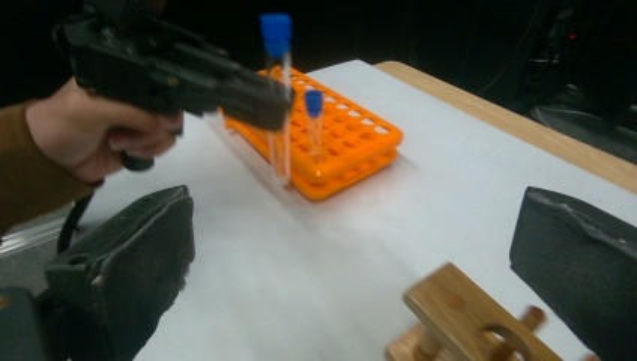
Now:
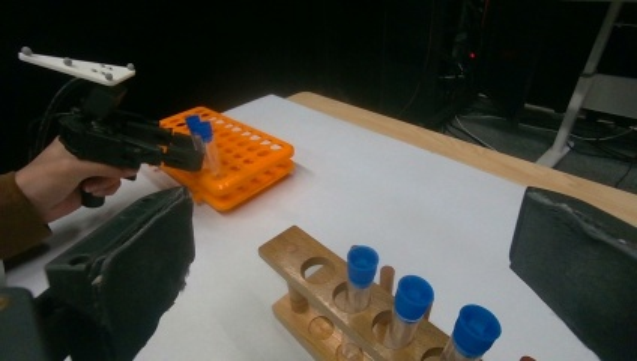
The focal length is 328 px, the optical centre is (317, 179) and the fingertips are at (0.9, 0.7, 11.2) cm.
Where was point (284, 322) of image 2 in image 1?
out of view
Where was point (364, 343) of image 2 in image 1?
out of view
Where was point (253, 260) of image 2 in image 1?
[351, 272]
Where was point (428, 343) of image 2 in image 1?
out of view
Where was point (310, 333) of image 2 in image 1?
out of view
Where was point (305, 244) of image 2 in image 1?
[473, 298]
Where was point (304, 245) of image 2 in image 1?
[471, 300]
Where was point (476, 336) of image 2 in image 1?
out of view
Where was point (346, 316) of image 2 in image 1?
out of view
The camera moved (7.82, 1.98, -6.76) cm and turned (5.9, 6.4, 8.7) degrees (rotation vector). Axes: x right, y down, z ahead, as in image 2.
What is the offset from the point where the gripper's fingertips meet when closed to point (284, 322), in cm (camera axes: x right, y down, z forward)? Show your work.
Same point in image 1: out of view, so can't triangulate
Depth ~ 26.7 cm
Right of the camera = (x - centre x) * depth / focal length = (284 - 317) * 26.7 / 328 = -2.7 cm
Down from the camera = (y - centre y) * depth / focal length = (322 - 179) * 26.7 / 328 = 11.6 cm
From the fingertips = (right, down, depth) - fingertips = (-2.7, 11.6, 26.7) - (0.9, 0.7, 11.2) = (-3.6, 10.9, 15.5) cm
Would the fingertips close on that exact spot? no
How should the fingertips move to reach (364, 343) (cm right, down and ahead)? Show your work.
Same point in image 1: out of view, so can't triangulate
Depth ~ 17.3 cm
Right of the camera = (x - centre x) * depth / focal length = (364 - 317) * 17.3 / 328 = 2.5 cm
Down from the camera = (y - centre y) * depth / focal length = (343 - 179) * 17.3 / 328 = 8.7 cm
From the fingertips = (right, down, depth) - fingertips = (2.5, 8.7, 17.3) - (0.9, 0.7, 11.2) = (1.6, 8.0, 6.1) cm
Would the fingertips close on that exact spot? no
